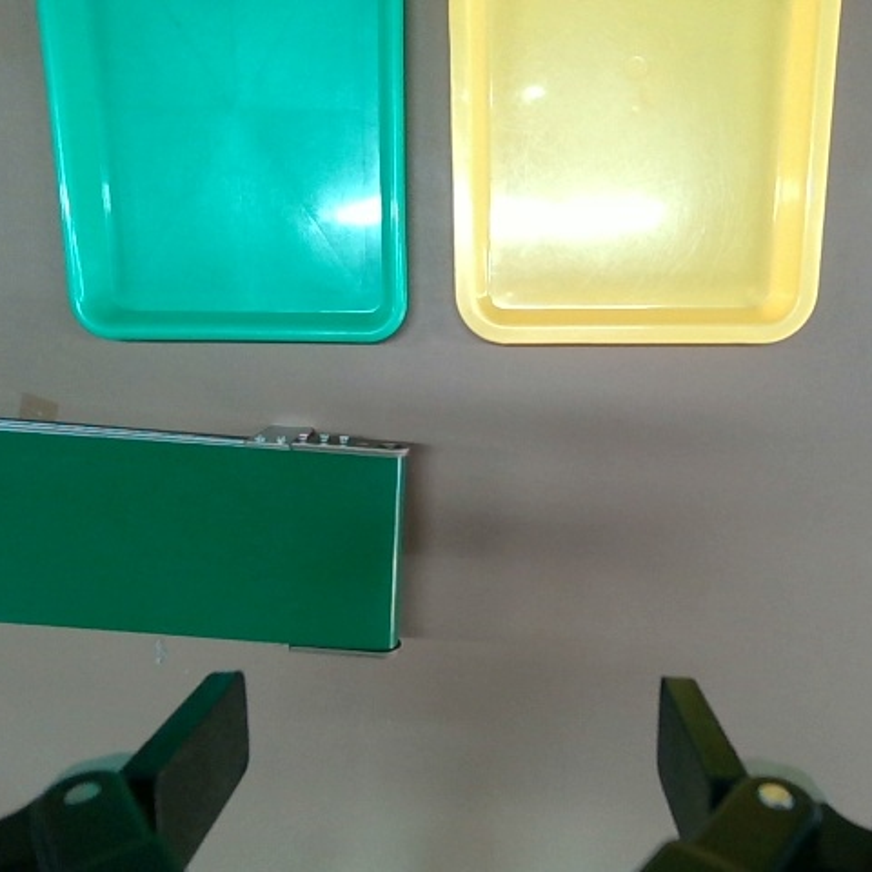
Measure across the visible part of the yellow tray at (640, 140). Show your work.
Physical size ≈ 26.5 cm
Edge pixels: (455, 171), (825, 171)
Size in the image = 825 - 455 = 370 px
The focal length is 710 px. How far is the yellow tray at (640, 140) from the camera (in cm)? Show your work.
Distance = focal length * physical size / size in the image = 710 * 26.5 / 370 = 50.9 cm
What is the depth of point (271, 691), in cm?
60.5
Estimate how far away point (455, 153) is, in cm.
50.6
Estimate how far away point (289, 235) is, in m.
0.533
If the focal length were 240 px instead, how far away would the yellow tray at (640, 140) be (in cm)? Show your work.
Distance = focal length * physical size / size in the image = 240 * 26.5 / 370 = 17.2 cm
